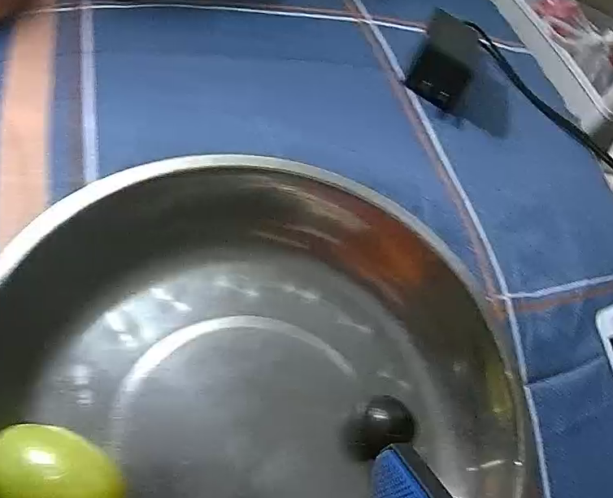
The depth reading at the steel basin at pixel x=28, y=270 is 160 millimeters.
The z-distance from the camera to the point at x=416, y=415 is 214 millimeters.
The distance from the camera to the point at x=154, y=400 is 182 millimeters.
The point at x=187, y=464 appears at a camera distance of 175 millimeters.
